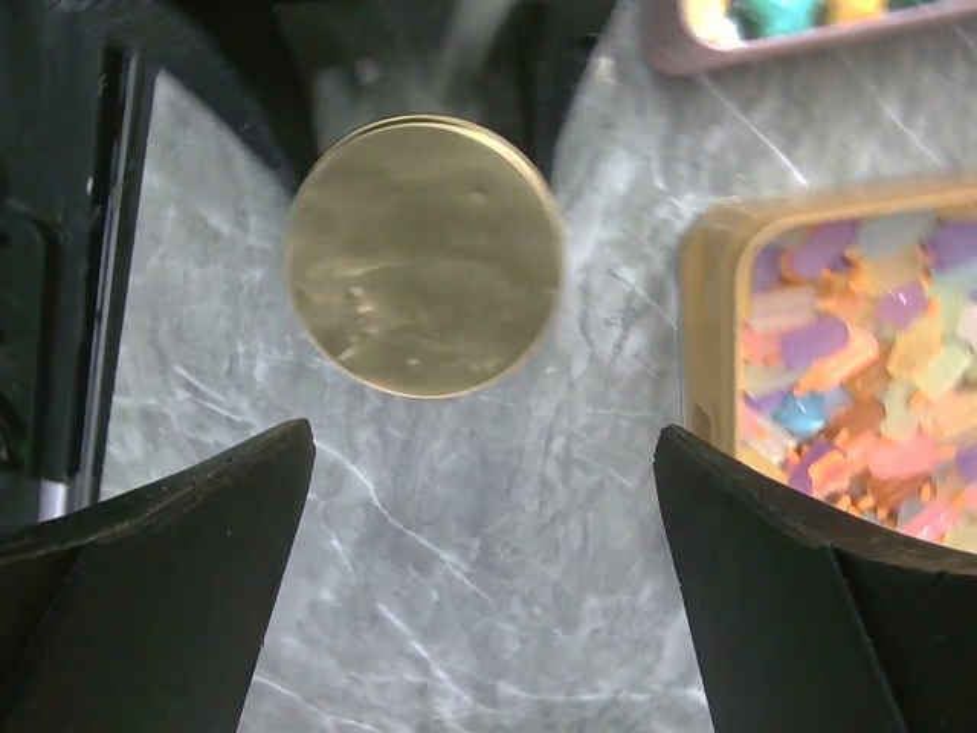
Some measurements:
Query: How far to go forward till I'm level with the gold lid at column 425, row 243 in cm? Roughly is fine. Digits only.
Result: 6
Query: Test item: indicate whether the gold lid at column 425, row 243 is located left or right of the gripper.
Result: left
